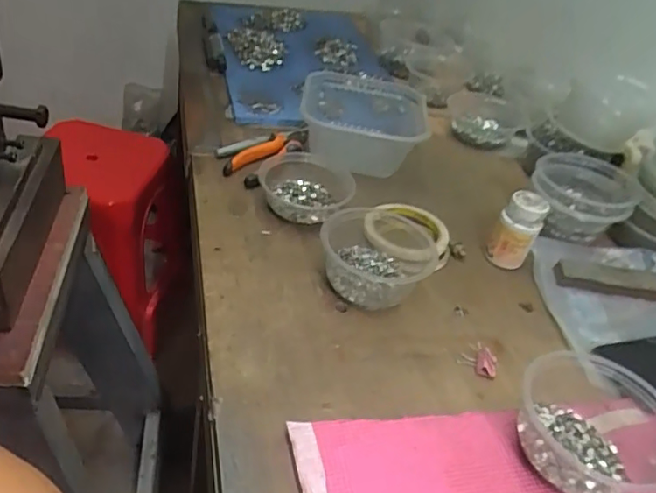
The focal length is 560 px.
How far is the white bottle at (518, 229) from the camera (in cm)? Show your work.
Edges: (536, 193), (496, 266)
True span parallel to the image plane ≈ 9.5 cm
Span in the image = √((536 - 496)² + (266 - 193)²) = 83 px
Depth = focal length × true span / span in the image = 560 × 9.5 / 83 = 64.1 cm
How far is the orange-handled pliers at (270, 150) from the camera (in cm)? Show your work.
Edges: (223, 167), (307, 132)
True span parallel to the image plane ≈ 12.5 cm
Span in the image = √((307 - 223)² + (167 - 132)²) = 91 px
Depth = focal length × true span / span in the image = 560 × 12.5 / 91 = 76.9 cm
